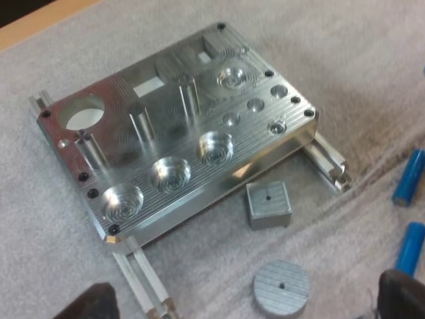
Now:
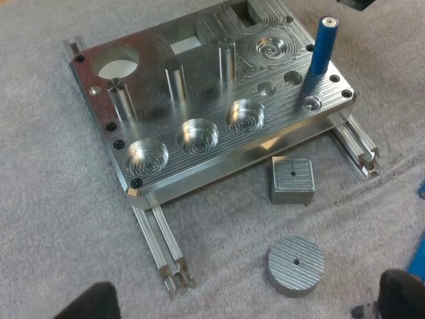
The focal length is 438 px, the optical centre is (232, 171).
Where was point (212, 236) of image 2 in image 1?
[197, 271]
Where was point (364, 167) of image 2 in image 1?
[336, 182]
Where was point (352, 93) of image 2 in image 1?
[314, 112]
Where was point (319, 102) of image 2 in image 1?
[283, 125]
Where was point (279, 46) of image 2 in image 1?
[239, 76]
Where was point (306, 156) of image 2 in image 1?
[279, 178]
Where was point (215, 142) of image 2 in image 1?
[188, 178]
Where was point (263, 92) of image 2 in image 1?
[229, 122]
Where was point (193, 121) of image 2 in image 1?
[164, 160]
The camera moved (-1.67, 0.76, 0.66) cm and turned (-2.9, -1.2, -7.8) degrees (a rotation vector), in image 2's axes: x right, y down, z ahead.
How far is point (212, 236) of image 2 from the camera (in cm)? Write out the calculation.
In image 1: (197, 271)
Lens distortion: small
With the camera's turn undone = (197, 271) rotated by (2.9, 1.2, 7.8) degrees = (195, 243)
Shift in x = 195 - 212 = -17 px
Pixels from centre = 195 - 232 = -37 px
Depth = (focal length * move right - pixels from centre * move ahead) / shift = (438 * (-1.67) - (-37) * 0.66) / (-17) = (-731.46 - (-24.42)) / (-17) = -707.04 / (-17) = 41.6 cm
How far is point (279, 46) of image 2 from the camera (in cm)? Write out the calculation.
In image 1: (239, 76)
Lens distortion: small
With the camera's turn undone = (239, 76) rotated by (2.9, 1.2, 7.8) degrees = (263, 55)
Shift in x = 263 - 279 = -16 px
Pixels from centre = 263 - 232 = 31 px
Depth = (focal length * move right - pixels from centre * move ahead) / shift = (438 * (-1.67) - 31 * 0.66) / (-16) = (-731.46 - 20.46) / (-16) = -751.92 / (-16) = 47.0 cm
